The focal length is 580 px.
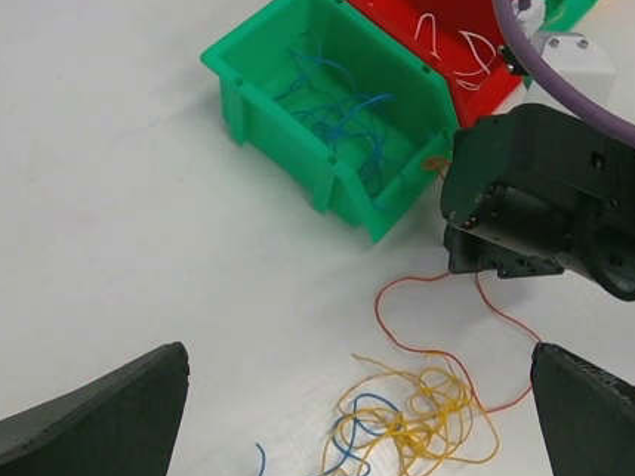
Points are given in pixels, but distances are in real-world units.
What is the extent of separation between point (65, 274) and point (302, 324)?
6.94 inches

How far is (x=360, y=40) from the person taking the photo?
47.4cm

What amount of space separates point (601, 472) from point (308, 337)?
13.52 inches

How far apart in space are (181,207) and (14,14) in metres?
0.227

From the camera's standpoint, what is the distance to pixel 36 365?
1.340ft

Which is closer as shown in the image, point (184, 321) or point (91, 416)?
point (91, 416)

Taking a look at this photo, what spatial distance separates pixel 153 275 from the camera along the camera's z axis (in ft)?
1.452

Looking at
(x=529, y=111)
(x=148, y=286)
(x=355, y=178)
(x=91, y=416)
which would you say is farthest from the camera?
(x=148, y=286)

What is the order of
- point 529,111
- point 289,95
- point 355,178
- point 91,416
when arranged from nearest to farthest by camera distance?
point 91,416 → point 529,111 → point 355,178 → point 289,95

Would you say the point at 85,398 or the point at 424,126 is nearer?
the point at 85,398

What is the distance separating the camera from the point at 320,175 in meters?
0.432

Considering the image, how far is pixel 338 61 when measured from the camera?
51.1 cm

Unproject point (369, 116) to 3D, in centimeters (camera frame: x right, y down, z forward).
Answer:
(4.6, -10.6, 51.8)

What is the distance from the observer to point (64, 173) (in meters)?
0.469

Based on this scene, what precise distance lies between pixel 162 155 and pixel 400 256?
0.682ft

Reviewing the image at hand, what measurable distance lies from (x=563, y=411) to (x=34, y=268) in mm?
409

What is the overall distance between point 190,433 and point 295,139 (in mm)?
218

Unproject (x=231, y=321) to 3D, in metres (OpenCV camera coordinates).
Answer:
(-0.063, 0.063, 0.434)

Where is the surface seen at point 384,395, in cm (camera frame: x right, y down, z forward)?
(5.0, 11.7, 42.2)

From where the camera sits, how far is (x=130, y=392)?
114mm

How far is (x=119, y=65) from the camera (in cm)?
51.4

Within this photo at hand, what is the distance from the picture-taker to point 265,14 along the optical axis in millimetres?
467

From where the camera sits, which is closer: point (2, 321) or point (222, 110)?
point (2, 321)
